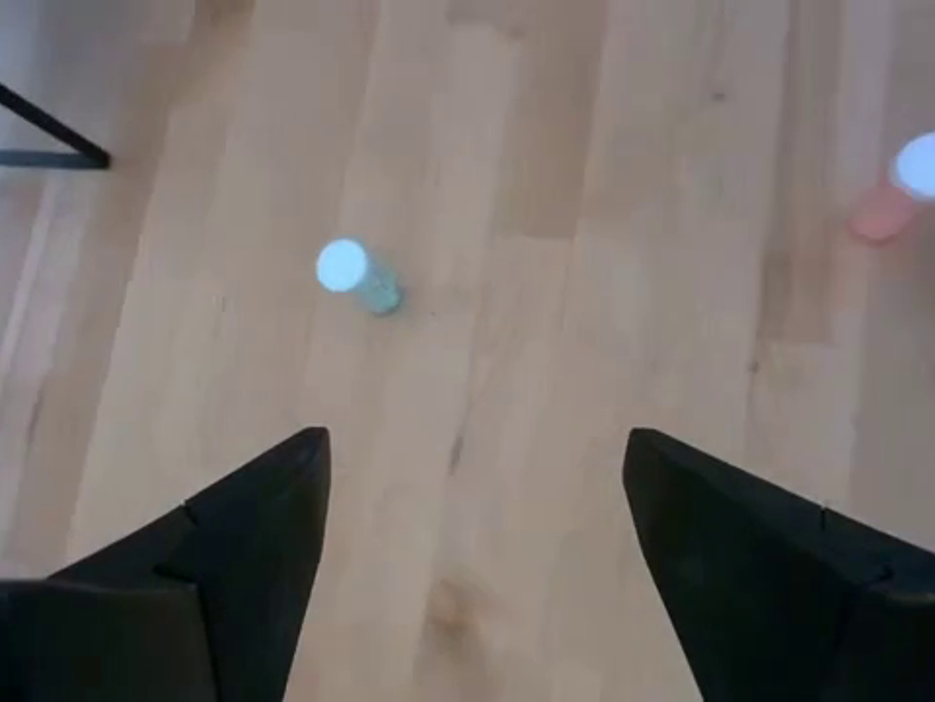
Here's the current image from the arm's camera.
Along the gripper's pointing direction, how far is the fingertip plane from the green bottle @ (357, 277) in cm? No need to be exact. ~20 centimetres
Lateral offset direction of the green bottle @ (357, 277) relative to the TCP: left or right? left
